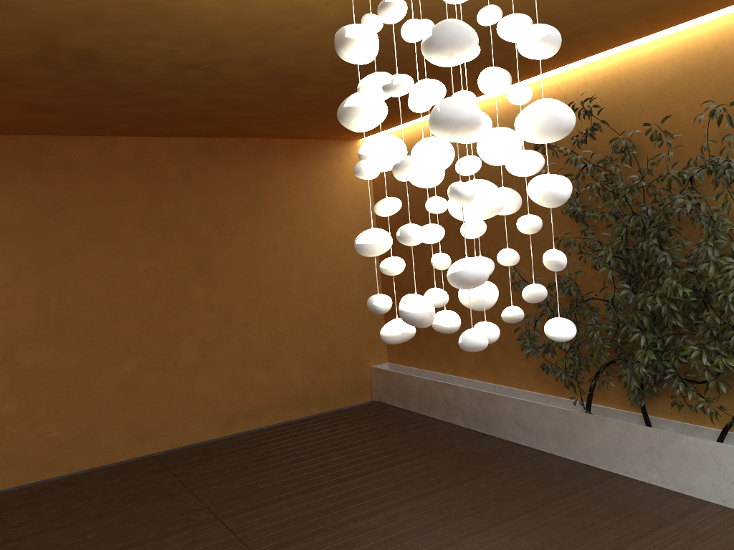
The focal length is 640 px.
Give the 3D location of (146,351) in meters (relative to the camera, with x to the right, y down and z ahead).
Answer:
(-2.09, 0.73, 6.01)

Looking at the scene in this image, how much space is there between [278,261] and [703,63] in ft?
14.0

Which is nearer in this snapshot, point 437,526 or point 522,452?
point 437,526

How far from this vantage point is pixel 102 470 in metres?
5.63

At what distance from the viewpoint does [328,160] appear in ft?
23.1

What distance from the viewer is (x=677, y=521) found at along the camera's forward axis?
12.3 ft

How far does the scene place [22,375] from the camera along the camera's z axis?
5.47m

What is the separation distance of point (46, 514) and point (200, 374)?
1.90 meters

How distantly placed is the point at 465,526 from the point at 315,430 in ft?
8.54

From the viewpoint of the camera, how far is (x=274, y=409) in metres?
6.70

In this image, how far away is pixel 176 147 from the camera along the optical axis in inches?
243

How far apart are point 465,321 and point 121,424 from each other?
133 inches

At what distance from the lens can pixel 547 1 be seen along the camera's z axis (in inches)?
133

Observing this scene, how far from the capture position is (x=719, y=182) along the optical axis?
143 inches

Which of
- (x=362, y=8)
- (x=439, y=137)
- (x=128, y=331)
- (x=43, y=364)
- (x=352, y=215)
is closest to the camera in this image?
(x=439, y=137)

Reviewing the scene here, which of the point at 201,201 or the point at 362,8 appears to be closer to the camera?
the point at 362,8

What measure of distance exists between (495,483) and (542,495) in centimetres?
39

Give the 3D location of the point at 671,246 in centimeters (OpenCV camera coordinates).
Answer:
(184, -17, 383)

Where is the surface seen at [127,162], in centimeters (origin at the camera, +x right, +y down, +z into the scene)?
(-223, -105, 593)

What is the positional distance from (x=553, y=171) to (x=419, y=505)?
2764 mm

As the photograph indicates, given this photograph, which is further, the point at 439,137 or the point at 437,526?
the point at 437,526

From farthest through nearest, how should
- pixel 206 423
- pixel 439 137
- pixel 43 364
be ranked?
pixel 206 423 > pixel 43 364 > pixel 439 137

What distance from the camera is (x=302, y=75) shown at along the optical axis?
4377 millimetres
